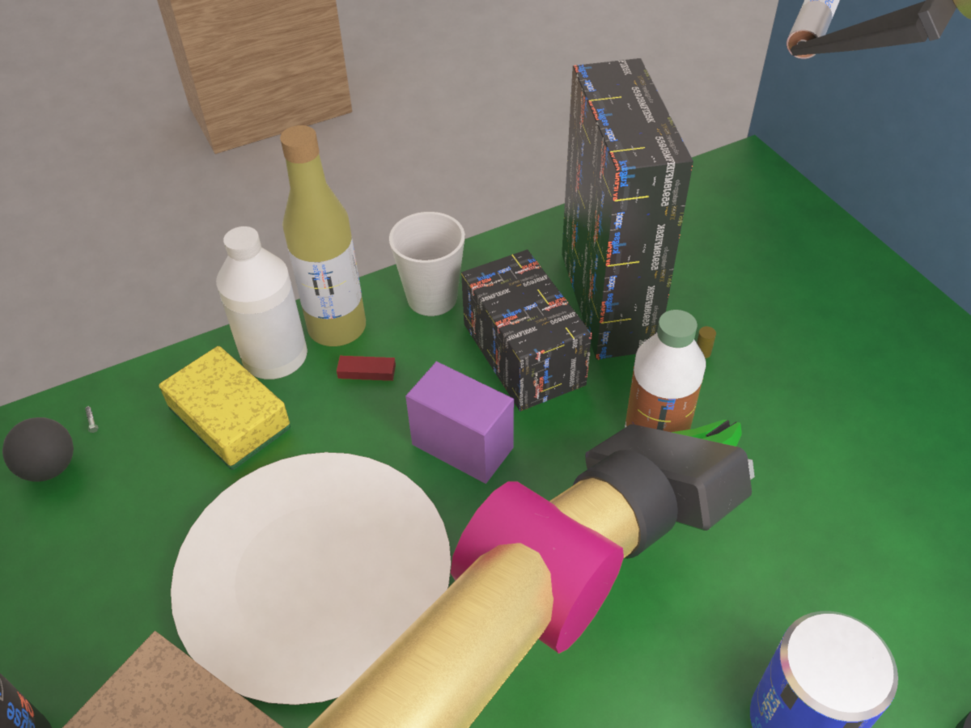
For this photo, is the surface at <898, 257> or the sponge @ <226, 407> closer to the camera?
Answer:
the sponge @ <226, 407>
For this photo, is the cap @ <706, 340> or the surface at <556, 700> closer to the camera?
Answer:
the surface at <556, 700>
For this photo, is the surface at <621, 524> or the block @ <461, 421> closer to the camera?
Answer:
the surface at <621, 524>
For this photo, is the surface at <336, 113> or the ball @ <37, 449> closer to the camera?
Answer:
the ball @ <37, 449>
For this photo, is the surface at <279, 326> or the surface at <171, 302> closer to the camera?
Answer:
the surface at <279, 326>
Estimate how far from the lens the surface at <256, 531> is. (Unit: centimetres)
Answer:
79.8 cm
